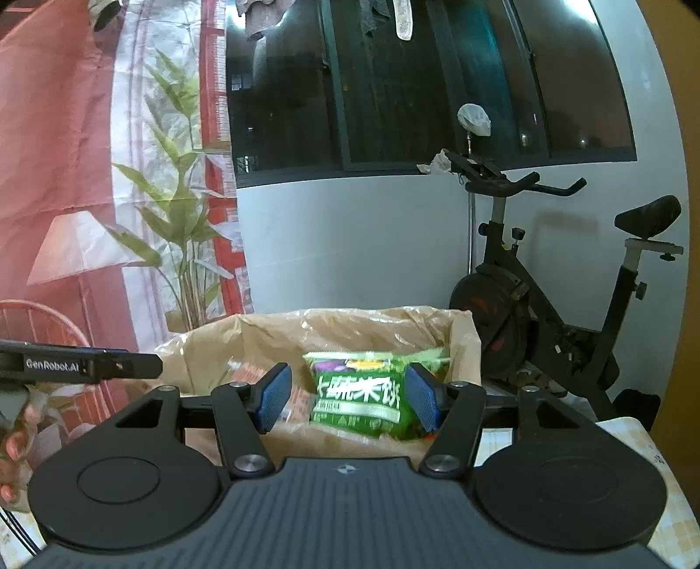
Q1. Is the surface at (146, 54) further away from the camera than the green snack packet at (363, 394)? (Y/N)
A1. Y

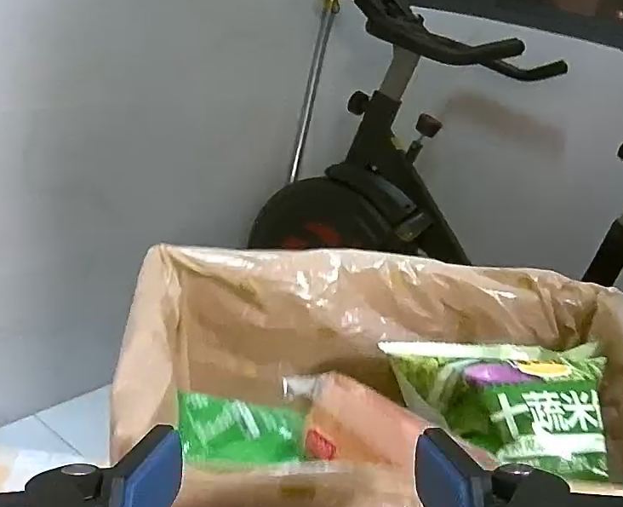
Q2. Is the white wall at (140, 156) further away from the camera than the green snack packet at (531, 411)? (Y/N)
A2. Y

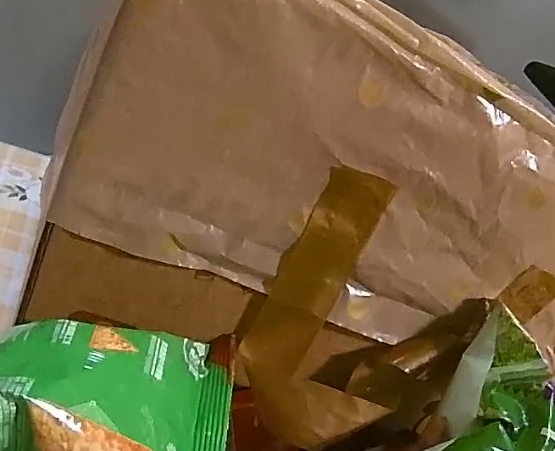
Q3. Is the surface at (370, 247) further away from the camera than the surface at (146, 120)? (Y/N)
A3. Y

